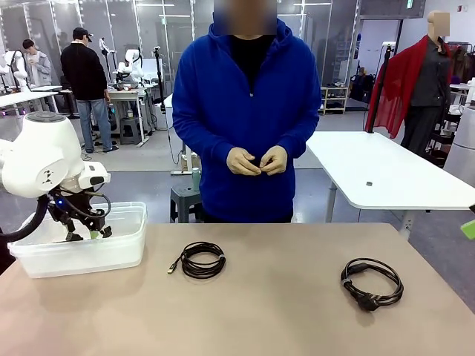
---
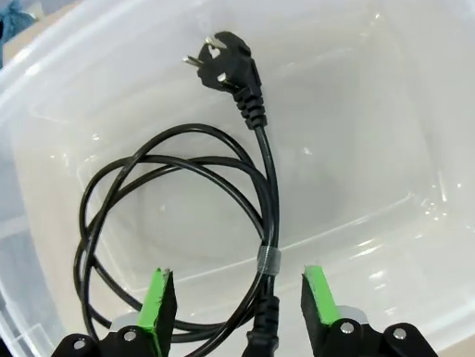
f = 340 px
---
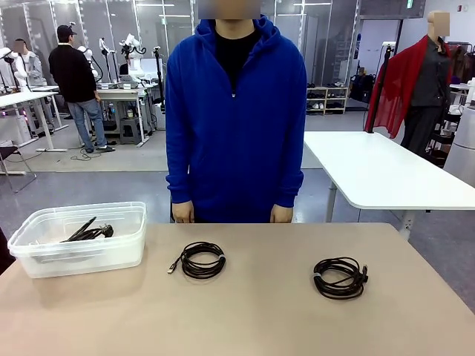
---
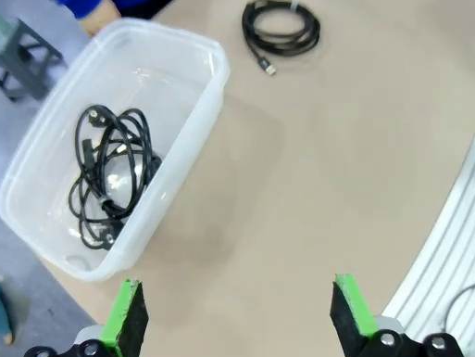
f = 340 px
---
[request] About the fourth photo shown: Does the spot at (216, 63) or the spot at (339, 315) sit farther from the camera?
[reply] From the camera's viewpoint, the farther of the spot at (216, 63) and the spot at (339, 315) is the spot at (216, 63).
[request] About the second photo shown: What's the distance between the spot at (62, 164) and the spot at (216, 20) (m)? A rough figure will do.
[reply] Measured point to point, the spot at (62, 164) and the spot at (216, 20) are 0.17m apart.
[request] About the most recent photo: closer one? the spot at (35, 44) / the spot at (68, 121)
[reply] Between the spot at (35, 44) and the spot at (68, 121), the one closer to the camera is the spot at (68, 121).
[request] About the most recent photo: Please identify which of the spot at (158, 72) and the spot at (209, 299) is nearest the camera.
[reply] Between the spot at (209, 299) and the spot at (158, 72), the nearer to the camera turns out to be the spot at (209, 299).
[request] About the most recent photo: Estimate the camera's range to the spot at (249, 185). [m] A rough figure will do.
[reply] The spot at (249, 185) lies at roughly 0.46m from the camera.
